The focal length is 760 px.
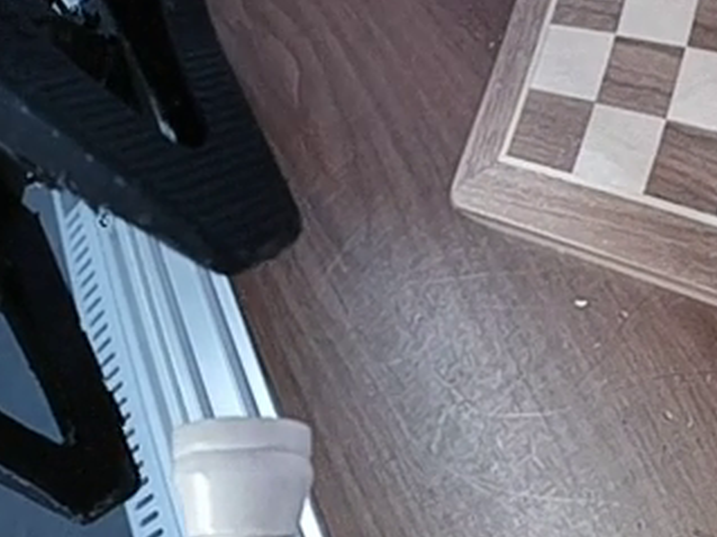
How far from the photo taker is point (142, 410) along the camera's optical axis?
43.4 centimetres

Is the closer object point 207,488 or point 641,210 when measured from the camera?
point 207,488

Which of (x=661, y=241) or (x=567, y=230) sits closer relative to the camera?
(x=661, y=241)

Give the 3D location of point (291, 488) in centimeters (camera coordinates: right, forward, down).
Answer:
(-0.8, 8.9, 2.6)

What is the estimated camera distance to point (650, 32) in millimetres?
276

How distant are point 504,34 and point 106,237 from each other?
0.970ft

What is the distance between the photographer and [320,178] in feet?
1.30

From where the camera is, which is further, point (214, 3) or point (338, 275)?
point (214, 3)

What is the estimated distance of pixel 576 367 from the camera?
0.965 feet

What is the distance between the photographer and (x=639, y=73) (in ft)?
0.91

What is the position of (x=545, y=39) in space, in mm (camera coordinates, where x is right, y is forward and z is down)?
(80, 304, -94)

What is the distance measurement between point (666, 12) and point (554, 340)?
0.449ft

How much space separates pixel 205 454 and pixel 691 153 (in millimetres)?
229

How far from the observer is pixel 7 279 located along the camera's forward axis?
152mm

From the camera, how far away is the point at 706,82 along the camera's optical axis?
0.26 metres

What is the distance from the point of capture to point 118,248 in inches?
19.13

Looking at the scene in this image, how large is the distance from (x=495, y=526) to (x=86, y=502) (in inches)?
8.35

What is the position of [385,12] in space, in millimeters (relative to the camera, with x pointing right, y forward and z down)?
(17, 395, -137)

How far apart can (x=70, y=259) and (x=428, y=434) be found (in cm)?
31.5

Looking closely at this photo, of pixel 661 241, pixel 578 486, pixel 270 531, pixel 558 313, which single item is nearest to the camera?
pixel 270 531

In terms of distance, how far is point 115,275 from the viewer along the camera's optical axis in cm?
47.9

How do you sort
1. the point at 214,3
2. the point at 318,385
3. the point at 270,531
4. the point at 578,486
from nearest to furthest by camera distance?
the point at 270,531 → the point at 578,486 → the point at 318,385 → the point at 214,3
